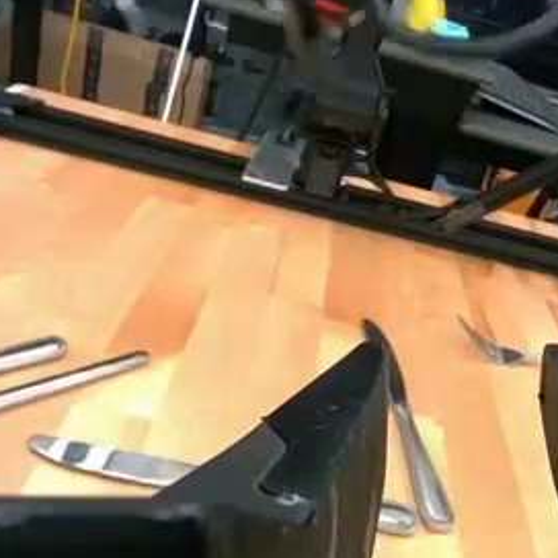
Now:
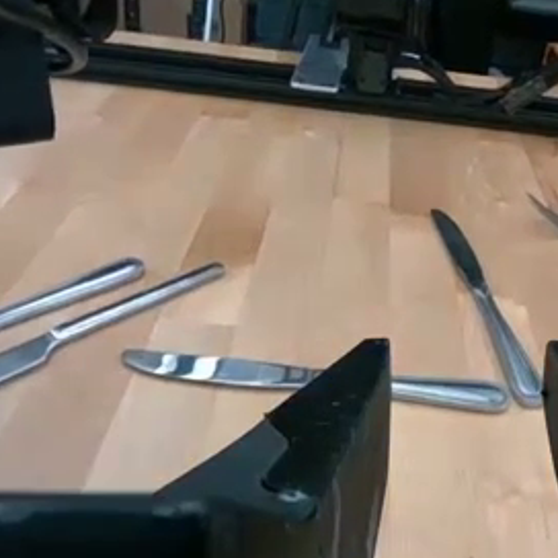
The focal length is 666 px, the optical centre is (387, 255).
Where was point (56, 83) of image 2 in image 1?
[7, 143]
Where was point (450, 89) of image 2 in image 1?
[394, 201]
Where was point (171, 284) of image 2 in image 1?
[92, 368]
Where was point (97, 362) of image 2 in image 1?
[1, 445]
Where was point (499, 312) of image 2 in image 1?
[417, 432]
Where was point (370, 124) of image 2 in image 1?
[314, 225]
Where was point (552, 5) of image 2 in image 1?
[498, 133]
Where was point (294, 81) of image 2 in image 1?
[246, 174]
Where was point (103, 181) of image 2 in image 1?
[38, 252]
